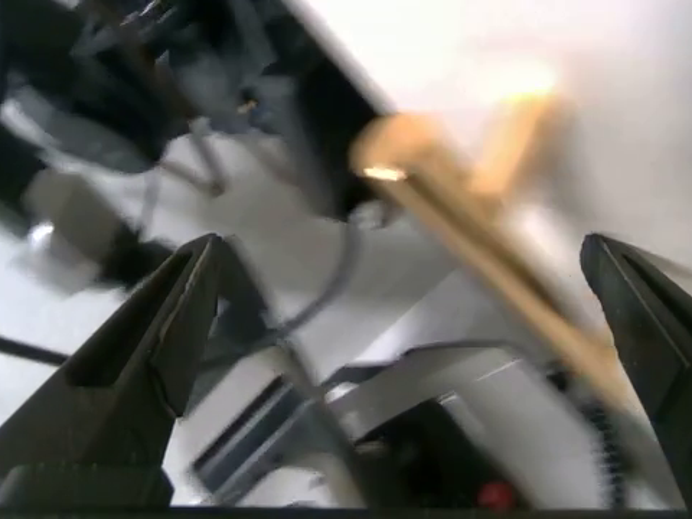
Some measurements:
The picture puts the surface at column 541, row 384 at a depth of 67.7 cm.
Relative to the camera, the surface at column 447, row 271 sits at a depth of 92.3 cm.
The vector from the surface at column 541, row 384 to the surface at column 447, row 271 has a length of 30.6 cm.
The surface at column 410, row 247 is at a depth of 84.6 cm.
How much farther the surface at column 423, row 267 is than the surface at column 293, row 482 from the camera: 36.1 cm.
The camera sees the surface at column 391, row 310 at a depth of 95.5 cm.
The estimated distance from the surface at column 423, row 267 to the surface at column 306, row 250 is 23.3 cm.
The real-world distance between the surface at column 391, row 310 and the surface at column 293, row 482 is approximately 47.4 cm.
